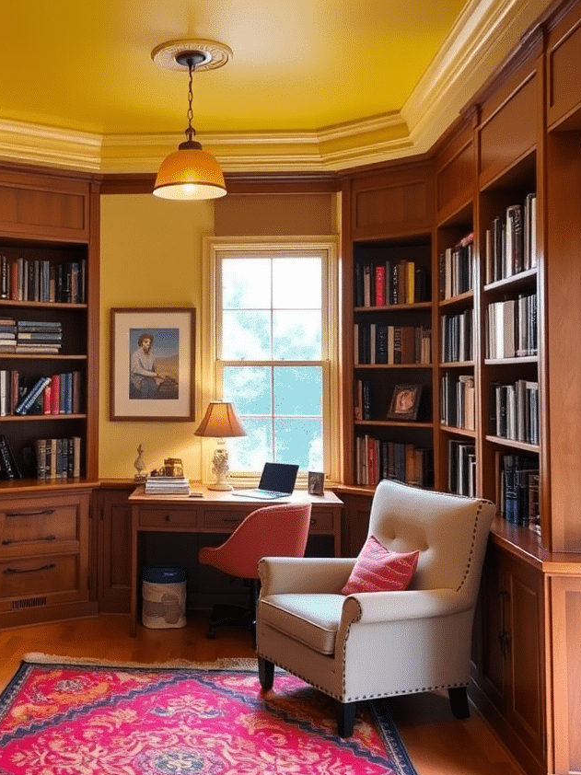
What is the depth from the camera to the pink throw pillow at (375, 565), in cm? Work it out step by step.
Edges: (341, 592), (418, 552)
True size across the view ≈ 40.5 cm
Apparent size = √((418 - 341)² + (592 - 552)²) = 87 px
Focal length ≈ 940 px
Depth = focal length × true size / apparent size = 940 × 40.5 / 87 = 437.6 cm
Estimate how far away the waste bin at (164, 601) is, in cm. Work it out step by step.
Edges: (164, 567), (164, 629)
True size across the view ≈ 37.6 cm
Apparent size = 629 - 567 = 62 px
Depth = focal length × true size / apparent size = 940 × 37.6 / 62 = 570.1 cm
